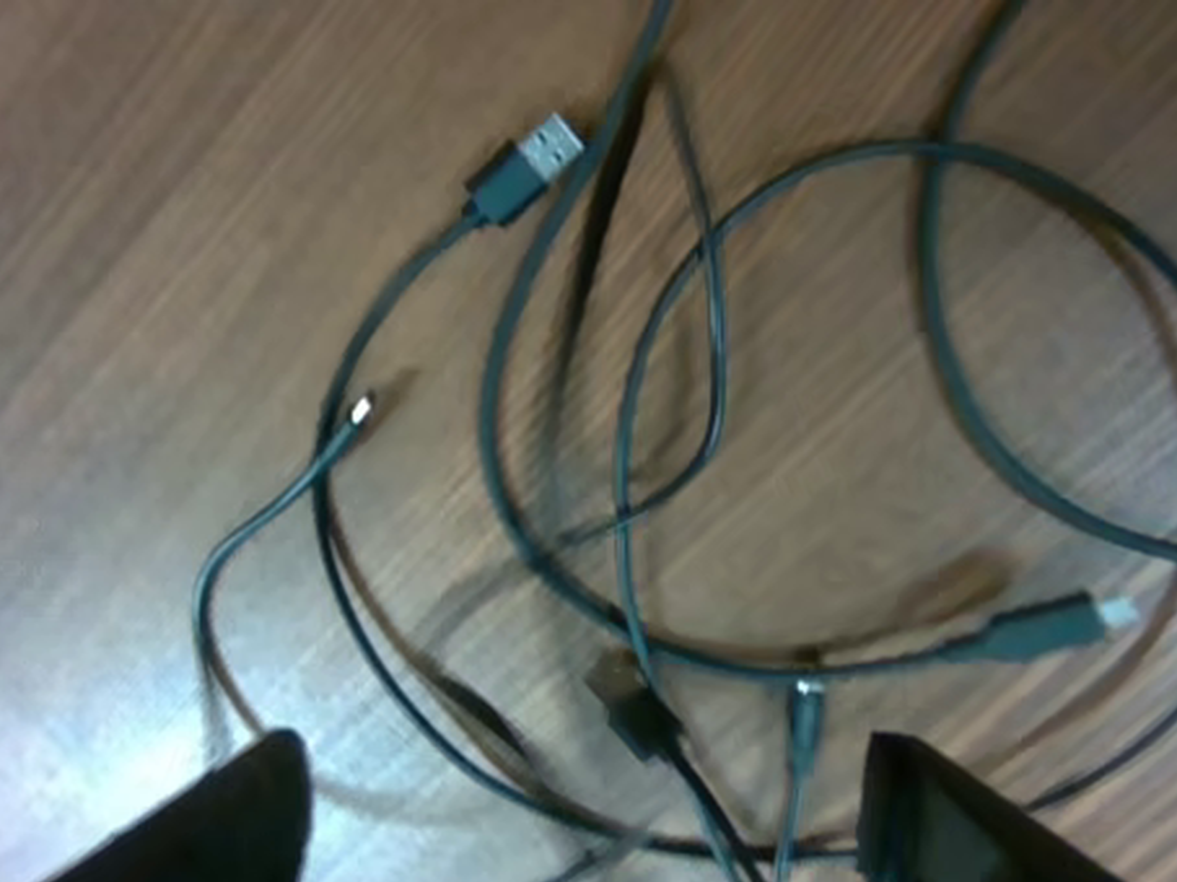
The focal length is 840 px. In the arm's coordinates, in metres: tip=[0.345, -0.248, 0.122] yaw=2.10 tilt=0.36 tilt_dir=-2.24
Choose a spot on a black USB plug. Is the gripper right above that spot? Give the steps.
Black USB plug: pixel (512, 182)
Going straight down, the gripper lands at: (669, 551)
Gap right in the picture ≈ -0.040 m
Gap up in the picture ≈ 0.095 m
Picture right, in the arm's axes = (cos(yaw), sin(yaw)) = (cos(2.10), sin(2.10)) = (-0.505, 0.863)
Picture up, in the arm's axes = (-sin(yaw), cos(yaw)) = (-0.863, -0.505)
Move = gap right × picture right + gap up × picture up = -0.040 × (-0.505, 0.863) + 0.095 × (-0.863, -0.505) = (-0.062, -0.082) m
New position = tip + move = (0.345, -0.248) + (-0.062, -0.082) = (0.283, -0.330) m
Length of the move = √((-0.062)² + (-0.082)²) = 0.103 m
Lined up (within 0.02 m)? 0.103 ≥ 0.02, so no
